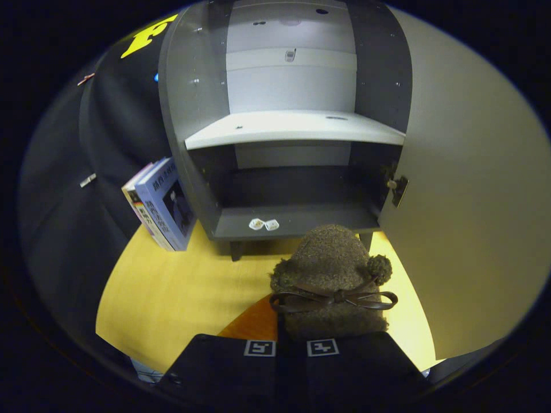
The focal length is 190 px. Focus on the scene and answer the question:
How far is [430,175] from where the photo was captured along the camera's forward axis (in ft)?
0.571

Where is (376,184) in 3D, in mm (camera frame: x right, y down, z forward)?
(212, -55, 357)

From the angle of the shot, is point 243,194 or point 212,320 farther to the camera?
point 243,194

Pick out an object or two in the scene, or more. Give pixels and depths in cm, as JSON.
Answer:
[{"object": "grey shoe cabinet", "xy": [290, 137], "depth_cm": 23.9}, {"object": "yellow table", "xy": [179, 292], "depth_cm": 35.2}, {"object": "hinge plate", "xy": [399, 189], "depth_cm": 25.3}, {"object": "brown fuzzy shoe", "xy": [332, 281], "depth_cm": 10.4}]

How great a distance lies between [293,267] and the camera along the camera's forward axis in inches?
4.73

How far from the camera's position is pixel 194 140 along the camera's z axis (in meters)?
0.235

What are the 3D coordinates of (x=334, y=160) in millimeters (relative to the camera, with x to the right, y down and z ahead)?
(178, -165, 542)

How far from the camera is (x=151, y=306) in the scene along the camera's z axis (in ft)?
1.019

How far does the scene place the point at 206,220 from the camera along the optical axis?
0.316m

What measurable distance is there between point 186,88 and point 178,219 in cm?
36.8

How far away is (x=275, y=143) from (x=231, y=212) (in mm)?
272

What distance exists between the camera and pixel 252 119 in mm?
330

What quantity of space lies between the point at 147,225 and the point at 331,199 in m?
0.462

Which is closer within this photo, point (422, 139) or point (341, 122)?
point (422, 139)

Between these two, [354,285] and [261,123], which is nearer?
[354,285]

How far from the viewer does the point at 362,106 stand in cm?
36.5

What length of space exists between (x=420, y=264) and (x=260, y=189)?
0.384 m

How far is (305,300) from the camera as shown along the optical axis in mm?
99
